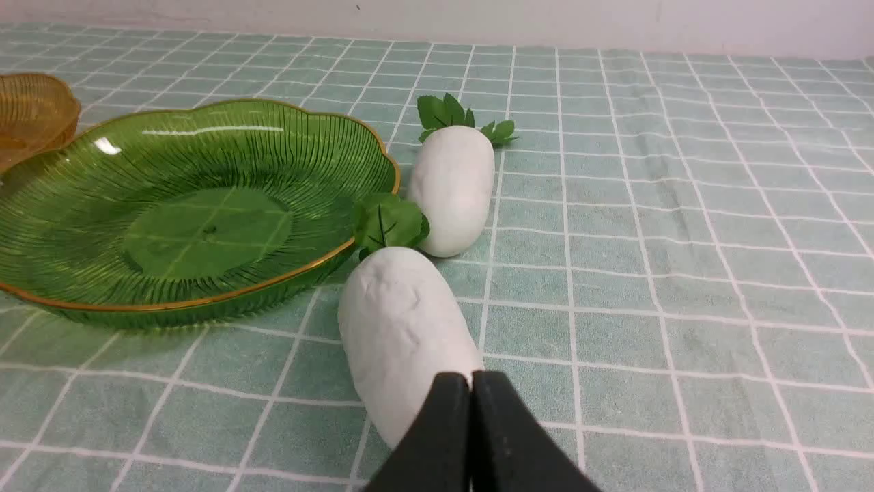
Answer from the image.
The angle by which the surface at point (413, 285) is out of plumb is 81 deg.
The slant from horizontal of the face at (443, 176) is 14 deg.
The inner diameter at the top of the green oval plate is 24 centimetres.
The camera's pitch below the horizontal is 35 deg.
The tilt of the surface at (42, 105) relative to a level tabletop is 43 deg.
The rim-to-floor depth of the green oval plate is 4 centimetres.
